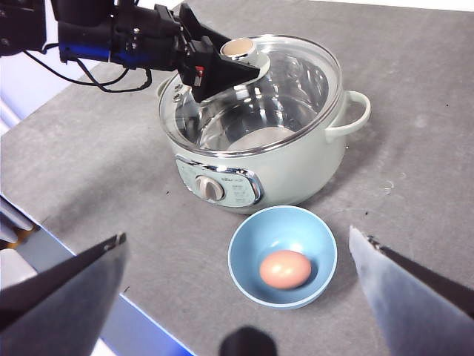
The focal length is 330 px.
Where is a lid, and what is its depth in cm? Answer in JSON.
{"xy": [259, 116], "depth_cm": 54.1}
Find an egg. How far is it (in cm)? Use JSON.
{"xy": [285, 268], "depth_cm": 37.4}
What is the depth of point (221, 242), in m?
0.455
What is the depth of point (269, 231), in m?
0.412
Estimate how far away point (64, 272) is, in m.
0.094
